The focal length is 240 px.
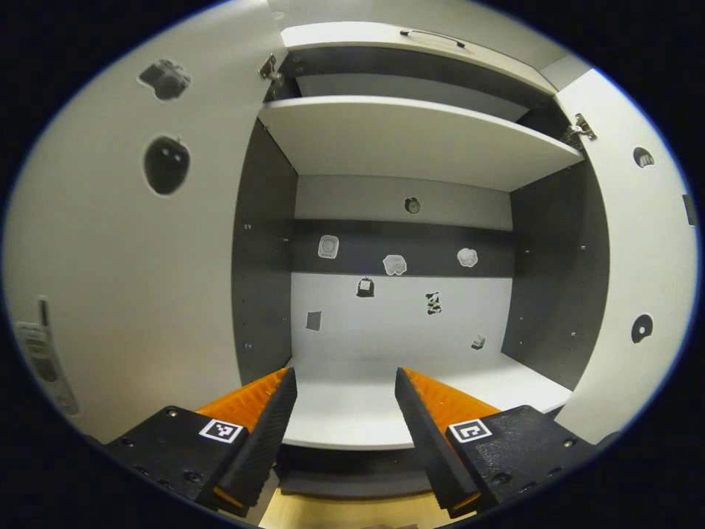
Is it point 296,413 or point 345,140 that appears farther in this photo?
point 345,140

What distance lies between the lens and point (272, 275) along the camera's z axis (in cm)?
34.4

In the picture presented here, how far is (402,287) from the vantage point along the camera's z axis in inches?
17.51

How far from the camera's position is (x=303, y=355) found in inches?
17.80

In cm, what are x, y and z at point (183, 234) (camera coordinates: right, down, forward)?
(-10.9, -2.3, 12.2)

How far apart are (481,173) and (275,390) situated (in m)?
0.490

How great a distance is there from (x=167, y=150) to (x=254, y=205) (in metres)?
0.167

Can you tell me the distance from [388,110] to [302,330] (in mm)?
455

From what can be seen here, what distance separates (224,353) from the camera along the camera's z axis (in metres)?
0.169

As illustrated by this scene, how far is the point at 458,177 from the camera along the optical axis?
415mm

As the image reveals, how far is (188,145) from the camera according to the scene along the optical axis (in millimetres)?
108

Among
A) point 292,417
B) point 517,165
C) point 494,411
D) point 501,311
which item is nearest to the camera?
point 494,411

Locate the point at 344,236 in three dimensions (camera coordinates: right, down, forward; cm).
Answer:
(-1.6, -6.2, 44.8)

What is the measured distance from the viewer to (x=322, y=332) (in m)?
0.450

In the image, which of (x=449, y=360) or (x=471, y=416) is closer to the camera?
(x=471, y=416)

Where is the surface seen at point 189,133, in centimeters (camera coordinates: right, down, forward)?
(-10.8, -10.1, 10.4)

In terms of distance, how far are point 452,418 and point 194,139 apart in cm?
23.8

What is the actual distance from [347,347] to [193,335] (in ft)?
1.184

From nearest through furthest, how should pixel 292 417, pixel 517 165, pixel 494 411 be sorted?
pixel 494 411
pixel 292 417
pixel 517 165

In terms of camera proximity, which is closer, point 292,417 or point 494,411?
point 494,411

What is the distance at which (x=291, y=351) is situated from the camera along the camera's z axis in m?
0.445

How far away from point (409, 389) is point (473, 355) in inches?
17.07

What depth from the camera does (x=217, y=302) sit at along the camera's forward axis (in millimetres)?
166
